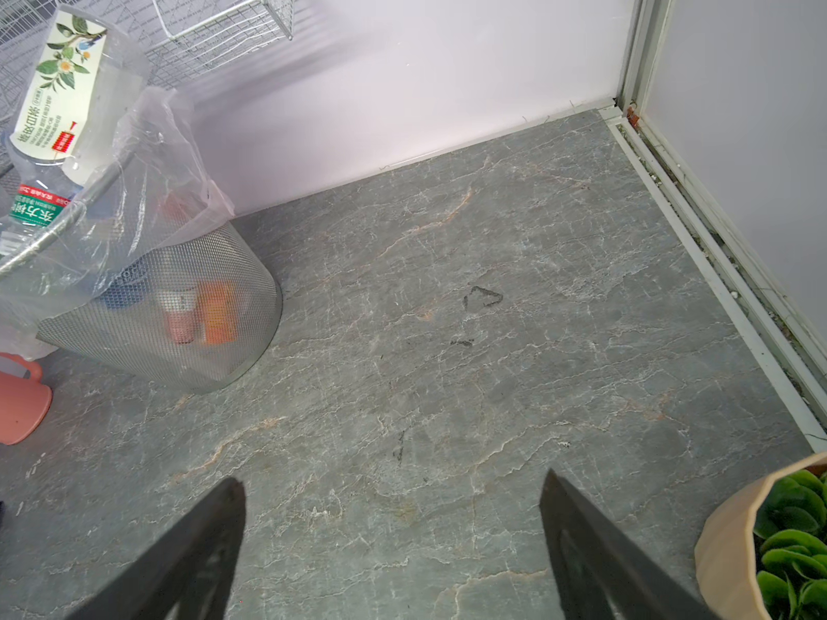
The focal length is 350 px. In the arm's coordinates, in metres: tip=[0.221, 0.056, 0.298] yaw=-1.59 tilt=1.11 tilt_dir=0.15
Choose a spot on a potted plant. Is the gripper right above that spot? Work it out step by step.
Potted plant: at (788, 552)
Going straight down, the gripper lands at: (487, 540)
Offset right in the picture ≈ 0.160 m
Offset up in the picture ≈ -0.012 m
Picture right, in the arm's axes = (cos(yaw), sin(yaw)) = (cos(-1.59), sin(-1.59)) = (-0.019, -1.000)
Picture up, in the arm's axes = (-sin(yaw), cos(yaw)) = (1.000, -0.019)
Move = offset right × picture right + offset up × picture up = 0.160 × (-0.019, -1.000) + (-0.012) × (1.000, -0.019) = (-0.015, -0.160) m
Goal = tip + move = (0.221, 0.056) + (-0.015, -0.160) = (0.206, -0.104) m
Length of the move = √((-0.015)² + (-0.160)²) = 0.161 m
Lined up (within 0.02 m)? 0.161 ≥ 0.02, so no
